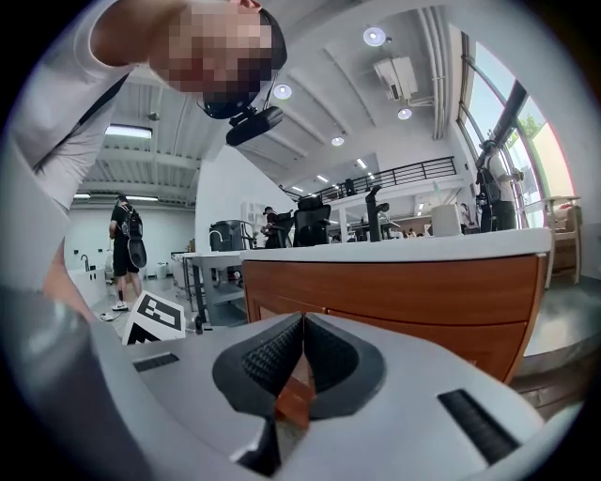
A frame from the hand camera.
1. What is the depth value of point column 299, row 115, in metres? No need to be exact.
3.4m
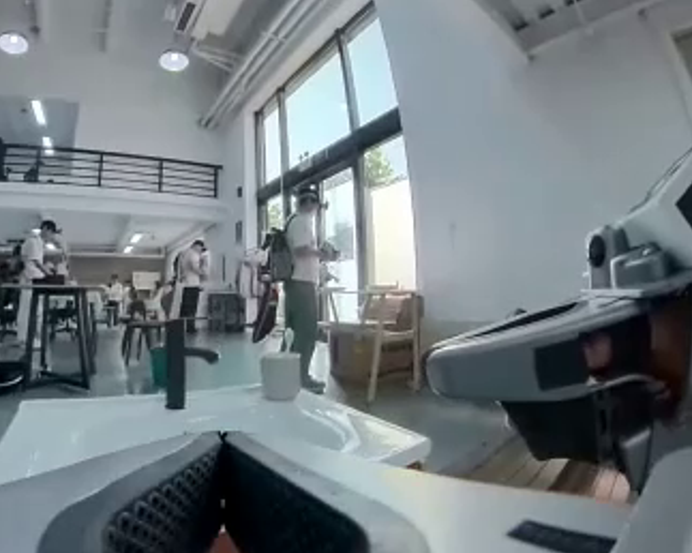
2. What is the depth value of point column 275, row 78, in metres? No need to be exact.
3.9m
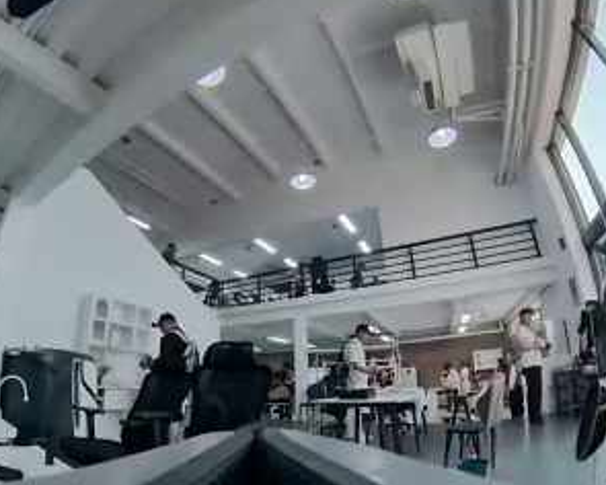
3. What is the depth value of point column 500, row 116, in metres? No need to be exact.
3.9m
